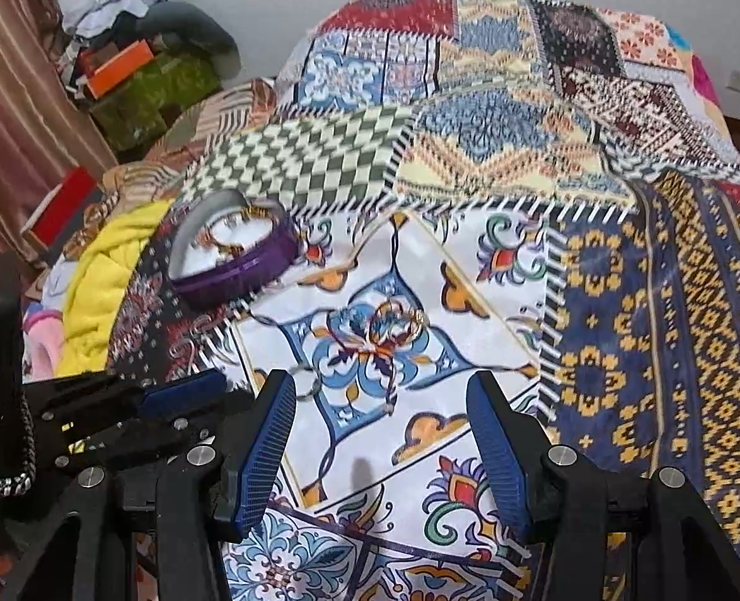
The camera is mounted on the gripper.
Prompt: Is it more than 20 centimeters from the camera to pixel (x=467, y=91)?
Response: yes

